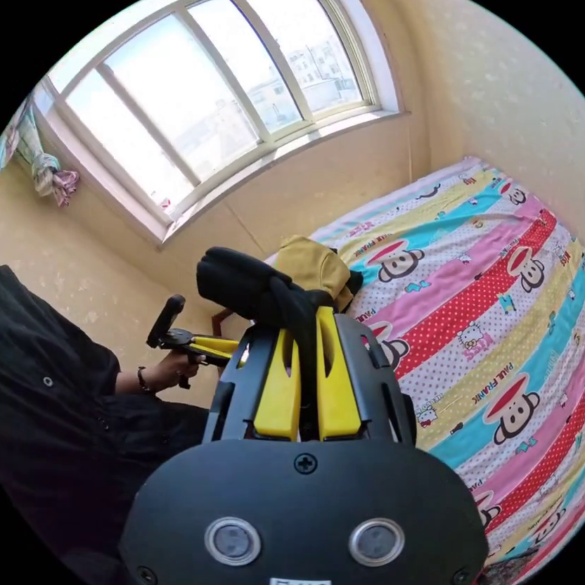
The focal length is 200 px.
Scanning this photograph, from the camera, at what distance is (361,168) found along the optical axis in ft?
3.510

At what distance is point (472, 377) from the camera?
1.149 feet

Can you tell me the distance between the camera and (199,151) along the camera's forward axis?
926mm

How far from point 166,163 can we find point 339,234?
3.518 feet

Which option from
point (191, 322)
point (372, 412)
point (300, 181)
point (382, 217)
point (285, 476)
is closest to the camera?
point (285, 476)

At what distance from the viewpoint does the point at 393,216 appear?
72.0 centimetres

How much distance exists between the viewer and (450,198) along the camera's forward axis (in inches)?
25.39

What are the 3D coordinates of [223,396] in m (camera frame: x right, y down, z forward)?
(-0.028, 0.040, 0.068)

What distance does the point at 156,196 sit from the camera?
3.242 ft

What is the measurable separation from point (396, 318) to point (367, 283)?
0.539 feet

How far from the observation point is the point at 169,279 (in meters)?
1.247

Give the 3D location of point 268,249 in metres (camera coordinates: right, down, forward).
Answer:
(-0.165, -0.295, 1.352)

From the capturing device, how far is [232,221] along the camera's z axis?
112.1cm

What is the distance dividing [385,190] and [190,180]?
51.25 inches

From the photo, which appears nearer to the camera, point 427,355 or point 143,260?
point 427,355

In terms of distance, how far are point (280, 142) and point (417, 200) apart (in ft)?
2.795

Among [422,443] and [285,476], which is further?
[422,443]

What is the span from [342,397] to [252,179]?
3.766ft

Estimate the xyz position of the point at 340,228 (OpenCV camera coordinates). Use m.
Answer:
(0.202, -0.274, 0.805)

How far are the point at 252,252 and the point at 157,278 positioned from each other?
0.689m

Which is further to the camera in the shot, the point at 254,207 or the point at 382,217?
the point at 254,207

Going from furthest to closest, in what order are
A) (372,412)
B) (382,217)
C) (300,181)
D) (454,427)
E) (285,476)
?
(300,181) → (382,217) → (454,427) → (372,412) → (285,476)

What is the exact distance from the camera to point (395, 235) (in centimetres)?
67.0
